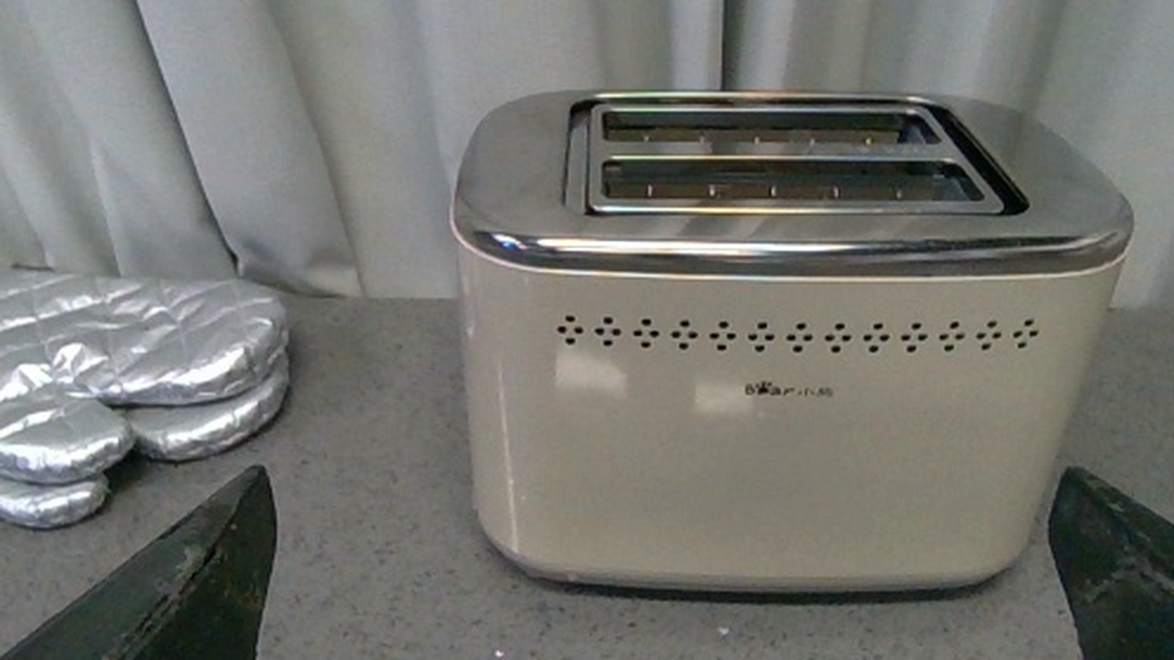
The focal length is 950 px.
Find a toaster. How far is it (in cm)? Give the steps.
Position in the image: (784, 327)
Opposite edges: (465, 341), (1094, 341)
Apparent size = 1094 - 465 = 629 px
True size: about 23.4 cm
Depth = focal length * true size / apparent size = 950 * 23.4 / 629 = 35.3 cm
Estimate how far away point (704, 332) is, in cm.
33.0
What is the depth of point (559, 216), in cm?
33.5
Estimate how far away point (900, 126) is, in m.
0.426
